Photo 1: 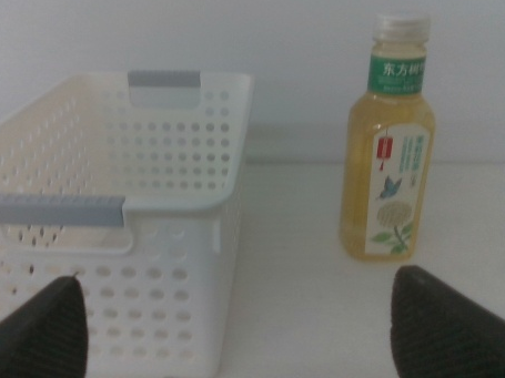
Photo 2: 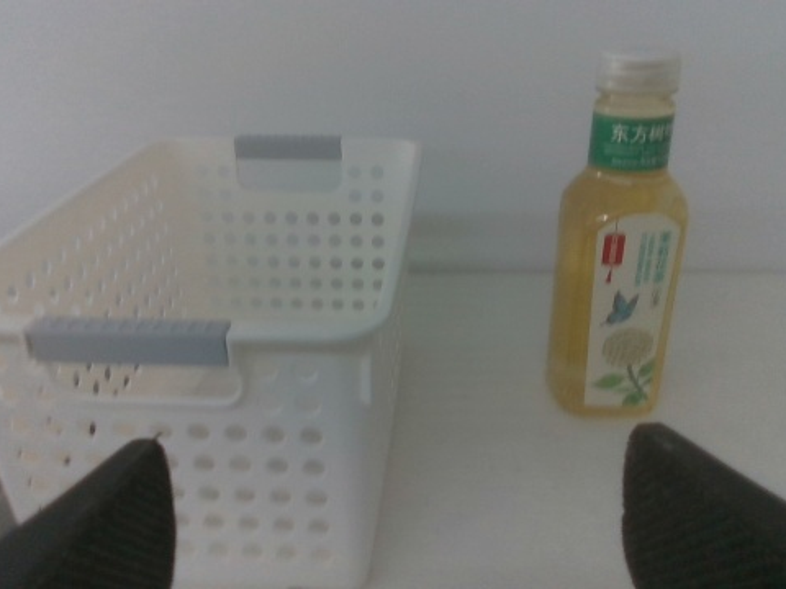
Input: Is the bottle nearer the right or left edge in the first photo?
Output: right
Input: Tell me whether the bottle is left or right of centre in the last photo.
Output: right
